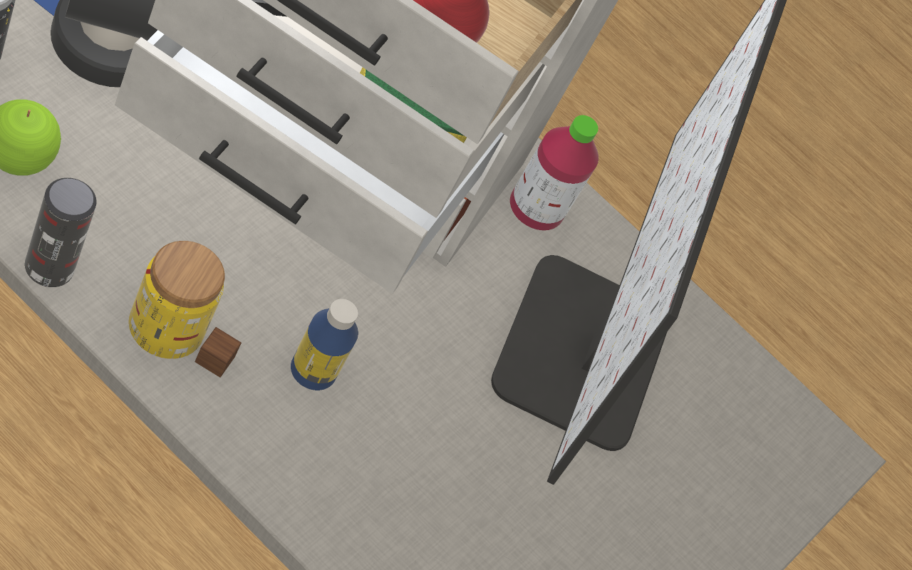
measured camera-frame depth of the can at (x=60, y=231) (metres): 2.3
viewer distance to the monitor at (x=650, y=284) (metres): 2.2
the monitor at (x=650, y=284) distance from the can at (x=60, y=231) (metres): 0.6
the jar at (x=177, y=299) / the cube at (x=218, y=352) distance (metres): 0.1
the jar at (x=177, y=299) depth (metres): 2.3
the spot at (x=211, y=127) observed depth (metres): 2.3
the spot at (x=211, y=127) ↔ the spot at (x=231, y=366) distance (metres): 0.3
